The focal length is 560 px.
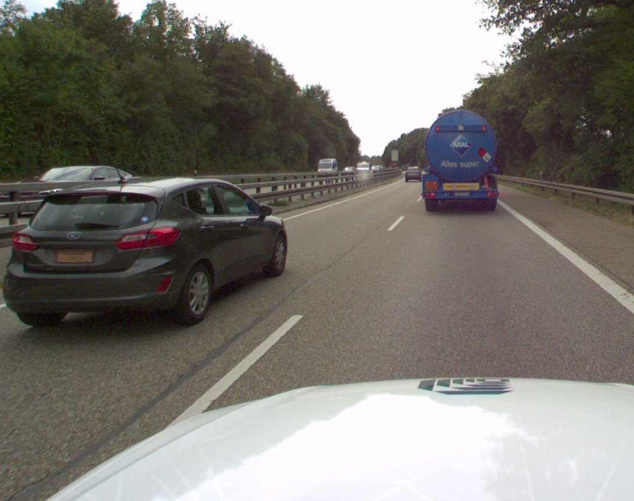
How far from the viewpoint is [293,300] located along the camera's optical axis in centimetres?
688

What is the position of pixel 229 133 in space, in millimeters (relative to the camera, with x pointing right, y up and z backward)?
(-9805, 13822, -69634)

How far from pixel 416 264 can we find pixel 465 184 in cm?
871

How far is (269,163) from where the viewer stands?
3222 inches

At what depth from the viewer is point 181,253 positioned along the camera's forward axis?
592cm

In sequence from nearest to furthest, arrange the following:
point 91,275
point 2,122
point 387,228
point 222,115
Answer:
point 91,275
point 387,228
point 2,122
point 222,115

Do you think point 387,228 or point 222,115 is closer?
point 387,228

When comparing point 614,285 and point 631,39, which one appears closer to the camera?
point 614,285

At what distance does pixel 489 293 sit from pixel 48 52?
36189 millimetres

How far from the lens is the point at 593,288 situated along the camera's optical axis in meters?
6.49

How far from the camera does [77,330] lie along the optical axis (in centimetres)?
473

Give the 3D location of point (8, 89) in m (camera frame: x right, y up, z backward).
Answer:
(-15.74, 8.69, -33.72)

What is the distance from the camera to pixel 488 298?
6295 mm

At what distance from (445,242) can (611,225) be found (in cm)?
509

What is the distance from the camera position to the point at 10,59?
119 feet

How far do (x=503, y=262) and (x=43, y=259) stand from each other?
6.22 meters

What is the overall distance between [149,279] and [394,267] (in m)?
4.17

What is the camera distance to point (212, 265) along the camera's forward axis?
6.60 metres

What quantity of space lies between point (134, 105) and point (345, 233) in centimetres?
3536

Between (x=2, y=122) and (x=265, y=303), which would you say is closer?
(x=265, y=303)

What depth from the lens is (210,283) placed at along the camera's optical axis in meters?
6.73

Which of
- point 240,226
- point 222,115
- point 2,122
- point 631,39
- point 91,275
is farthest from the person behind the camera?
point 222,115

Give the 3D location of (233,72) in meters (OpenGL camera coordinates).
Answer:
(-8.21, 18.28, -60.15)
